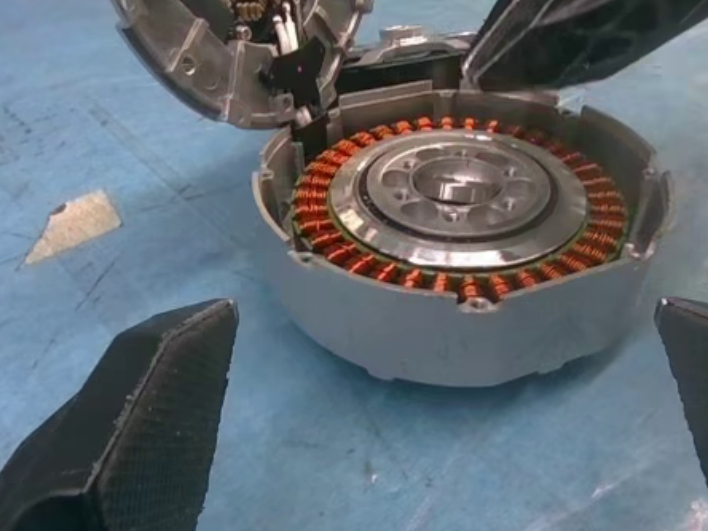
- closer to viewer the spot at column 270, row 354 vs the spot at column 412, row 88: spot at column 270, row 354
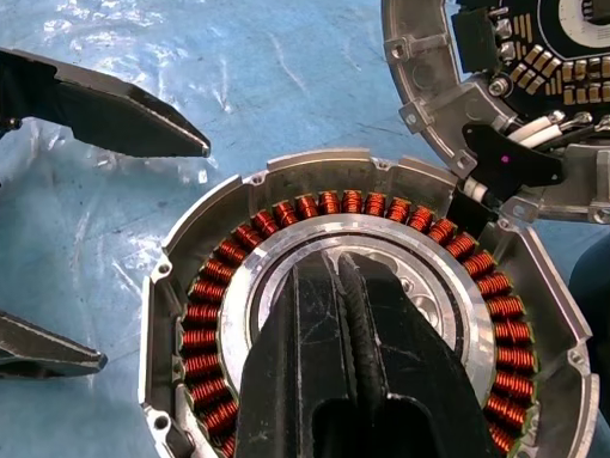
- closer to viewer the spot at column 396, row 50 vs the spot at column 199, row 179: spot at column 396, row 50
